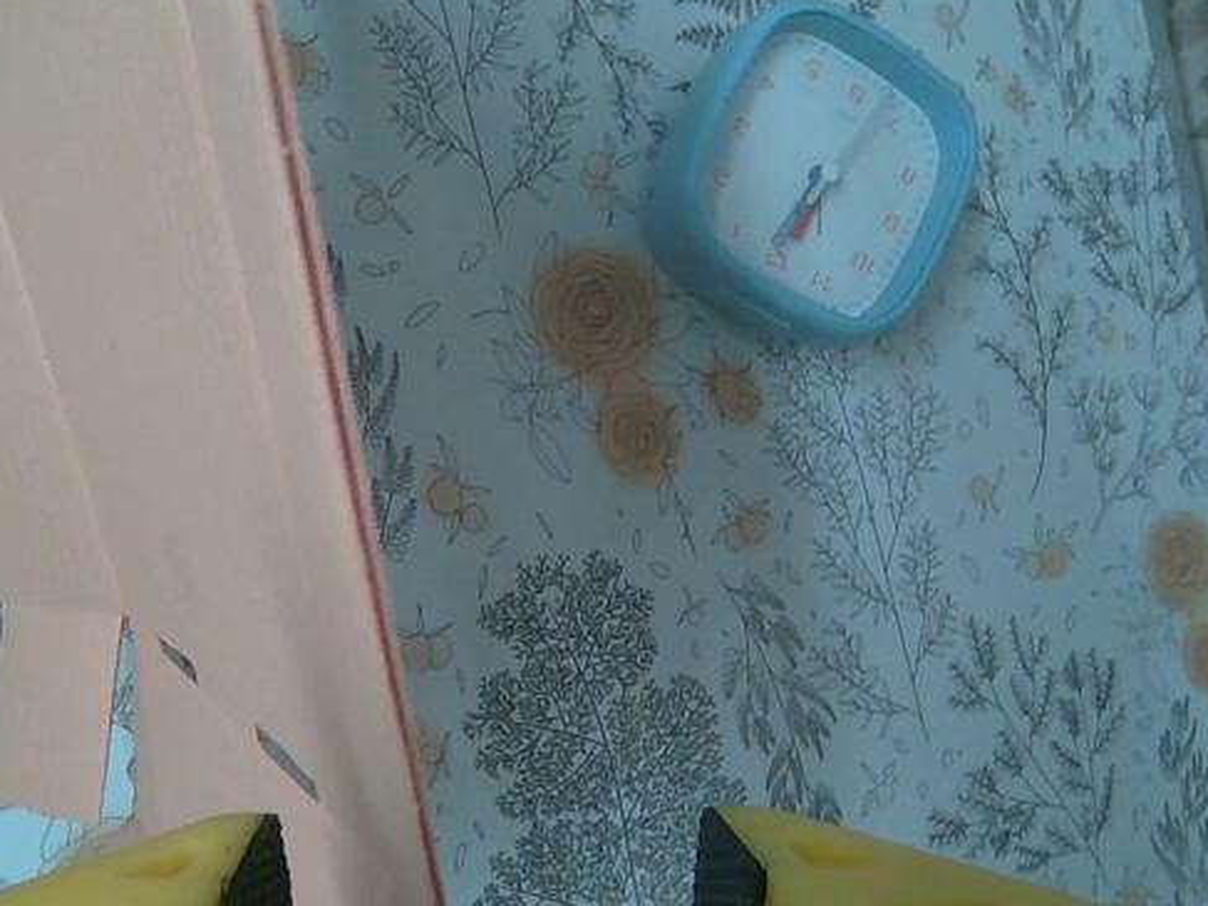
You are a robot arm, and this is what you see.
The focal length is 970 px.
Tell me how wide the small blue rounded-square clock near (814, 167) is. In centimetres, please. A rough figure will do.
9 cm
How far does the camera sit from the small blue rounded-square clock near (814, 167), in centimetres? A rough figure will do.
30 cm
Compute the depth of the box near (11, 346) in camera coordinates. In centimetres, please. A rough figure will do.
20 cm
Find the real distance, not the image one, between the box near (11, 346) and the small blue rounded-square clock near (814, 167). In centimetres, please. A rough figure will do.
24 cm
